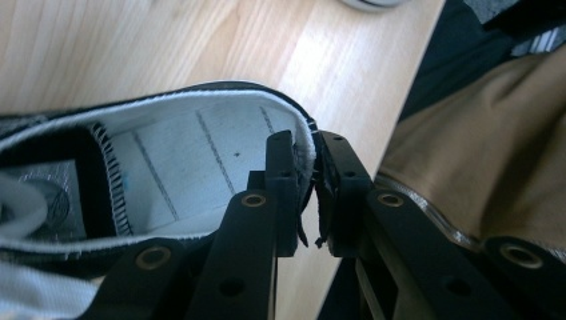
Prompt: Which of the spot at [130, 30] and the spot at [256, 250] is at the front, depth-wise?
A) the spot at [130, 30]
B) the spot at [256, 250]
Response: B

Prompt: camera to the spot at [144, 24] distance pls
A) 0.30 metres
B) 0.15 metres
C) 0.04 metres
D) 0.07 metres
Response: B

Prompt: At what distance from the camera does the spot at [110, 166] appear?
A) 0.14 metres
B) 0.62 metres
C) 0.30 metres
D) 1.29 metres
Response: A

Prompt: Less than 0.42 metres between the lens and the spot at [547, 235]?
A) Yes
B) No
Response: A

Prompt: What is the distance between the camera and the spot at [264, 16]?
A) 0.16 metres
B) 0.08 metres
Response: A

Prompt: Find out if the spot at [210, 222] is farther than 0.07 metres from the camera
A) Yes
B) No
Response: A

